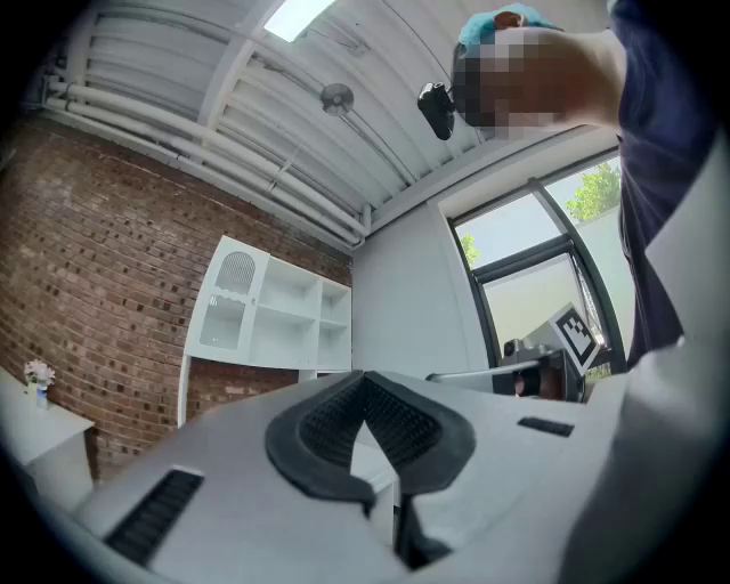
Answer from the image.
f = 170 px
How far is the door at (x=229, y=300) from me, looking through this camera?
A. 1.44m B. 0.39m C. 0.20m D. 0.75m
D
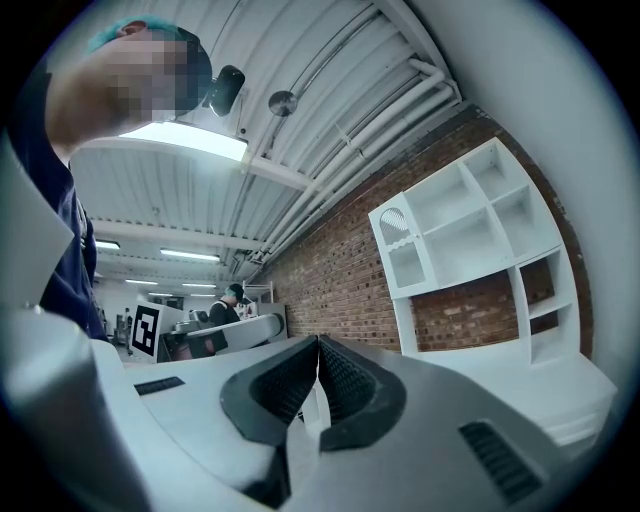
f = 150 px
How far is the spot at pixel (x=407, y=330) from me, looking through this camera?
A. 2.55m B. 1.50m C. 0.89m
C
